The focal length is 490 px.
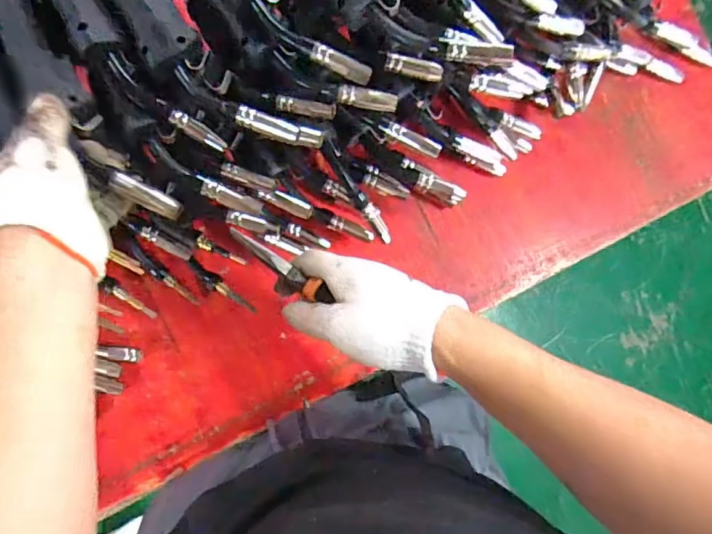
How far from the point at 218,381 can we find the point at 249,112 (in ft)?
1.000

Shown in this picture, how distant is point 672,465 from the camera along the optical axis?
0.300m

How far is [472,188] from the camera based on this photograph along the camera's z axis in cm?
63.4

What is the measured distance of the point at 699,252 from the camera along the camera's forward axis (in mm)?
1554

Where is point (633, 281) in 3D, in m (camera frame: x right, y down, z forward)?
(0.808, 0.042, 1.496)

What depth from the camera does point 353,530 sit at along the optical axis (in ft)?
1.150

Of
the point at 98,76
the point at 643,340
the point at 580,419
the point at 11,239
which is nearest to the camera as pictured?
the point at 11,239

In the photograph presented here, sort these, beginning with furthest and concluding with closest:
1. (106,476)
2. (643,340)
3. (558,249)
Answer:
(643,340)
(558,249)
(106,476)

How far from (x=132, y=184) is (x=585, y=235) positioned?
532mm

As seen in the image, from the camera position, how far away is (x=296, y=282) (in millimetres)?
407

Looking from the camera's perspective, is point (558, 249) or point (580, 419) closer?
point (580, 419)

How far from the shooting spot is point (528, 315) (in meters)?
1.443

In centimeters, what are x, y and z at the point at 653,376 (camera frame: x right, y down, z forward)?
(87.5, 32.4, 151.3)

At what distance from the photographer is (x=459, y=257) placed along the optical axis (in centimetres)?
61.9

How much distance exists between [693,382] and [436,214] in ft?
4.568

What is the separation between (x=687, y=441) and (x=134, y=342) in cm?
49.0

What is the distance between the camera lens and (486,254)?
62.6 cm

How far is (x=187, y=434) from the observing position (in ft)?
1.768

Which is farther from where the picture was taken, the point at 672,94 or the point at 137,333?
the point at 672,94

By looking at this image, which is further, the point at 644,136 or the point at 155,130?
the point at 644,136

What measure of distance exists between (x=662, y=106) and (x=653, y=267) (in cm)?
98.1

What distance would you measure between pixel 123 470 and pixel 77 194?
34.3cm

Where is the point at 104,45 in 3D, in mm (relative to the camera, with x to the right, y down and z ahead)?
(-211, -185, 403)
